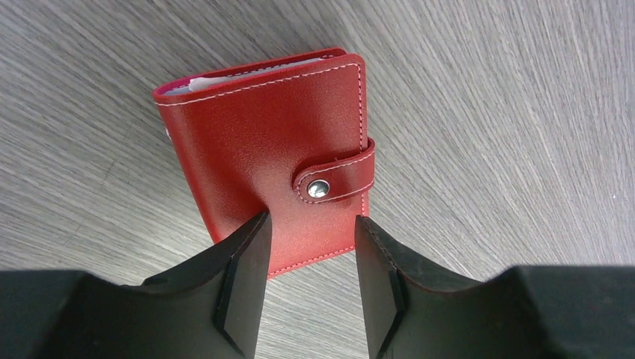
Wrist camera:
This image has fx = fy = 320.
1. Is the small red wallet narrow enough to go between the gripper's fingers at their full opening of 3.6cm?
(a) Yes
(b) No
b
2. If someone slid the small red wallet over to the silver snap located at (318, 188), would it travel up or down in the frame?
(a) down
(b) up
a
